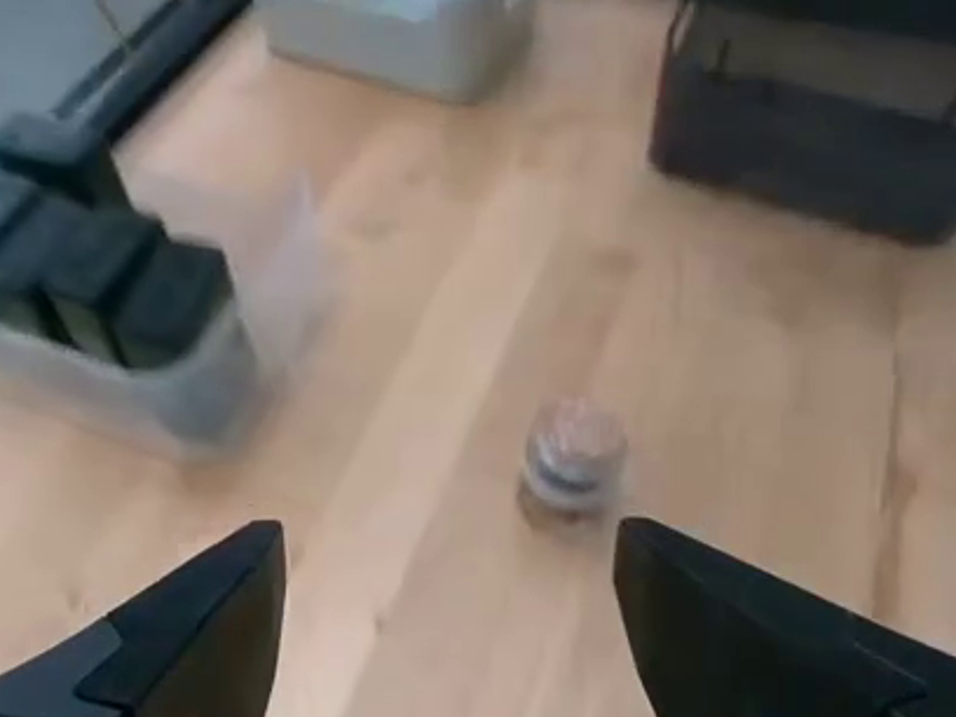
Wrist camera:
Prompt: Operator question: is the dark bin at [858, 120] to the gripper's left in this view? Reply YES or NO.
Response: NO

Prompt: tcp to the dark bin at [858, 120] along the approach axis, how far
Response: 31.8cm

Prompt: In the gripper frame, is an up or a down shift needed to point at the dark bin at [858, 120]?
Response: up

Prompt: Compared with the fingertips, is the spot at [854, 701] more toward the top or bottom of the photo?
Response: bottom

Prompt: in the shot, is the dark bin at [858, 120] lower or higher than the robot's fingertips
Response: higher

